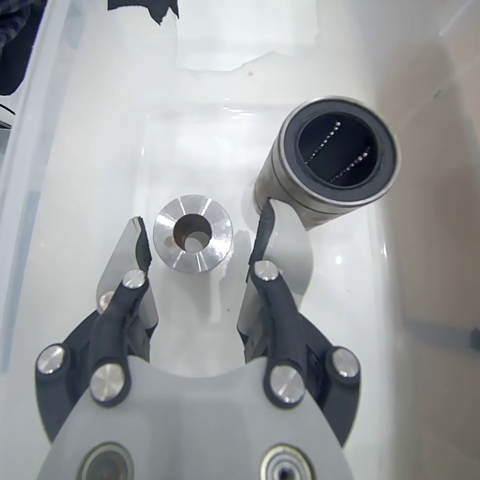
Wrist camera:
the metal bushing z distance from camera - 11.1 centimetres
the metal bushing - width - 3.8 centimetres
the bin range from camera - 11.2 centimetres
